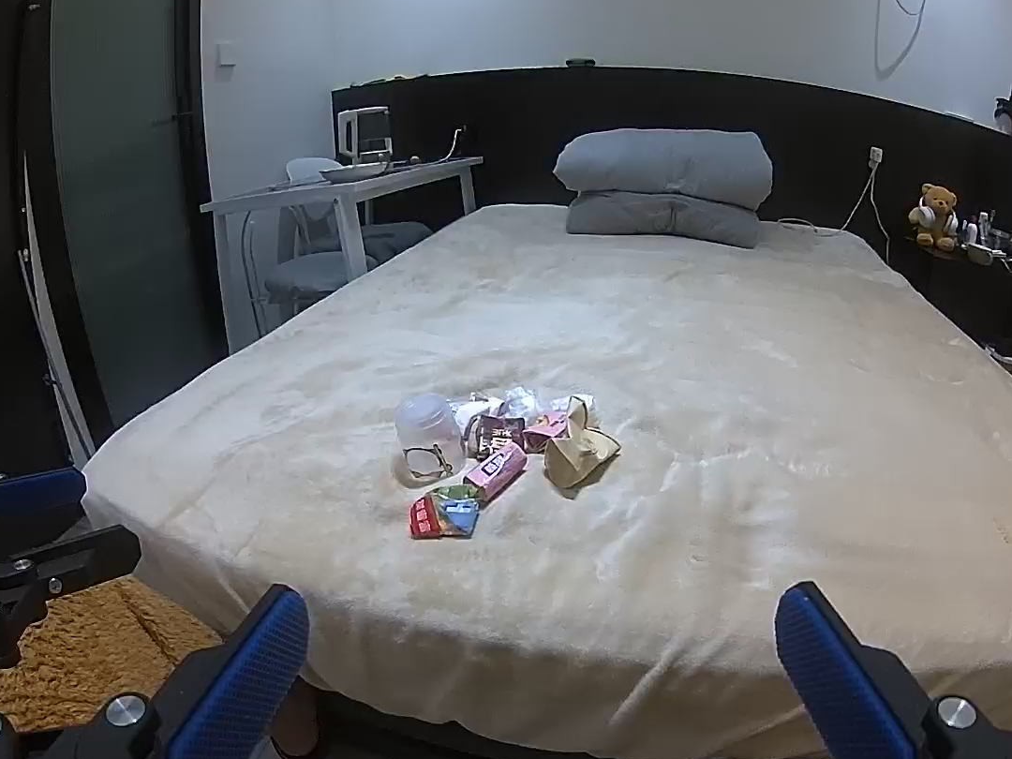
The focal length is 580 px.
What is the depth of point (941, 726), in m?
0.070
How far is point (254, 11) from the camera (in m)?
1.529
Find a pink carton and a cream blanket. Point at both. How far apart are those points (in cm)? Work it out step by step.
Pink carton: at (498, 468), depth ≈ 57.1 cm
Cream blanket: at (801, 418), depth ≈ 68.3 cm
Offset in the image plane ≈ 38.0 cm
Depth offset = 68.3 − 57.1 = 11.2 cm
Straight-line distance = √(offset in the image plane² + depth offset²) = √(38.0² + 11.2²) = 39.6 cm
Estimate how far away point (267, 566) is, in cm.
51.7
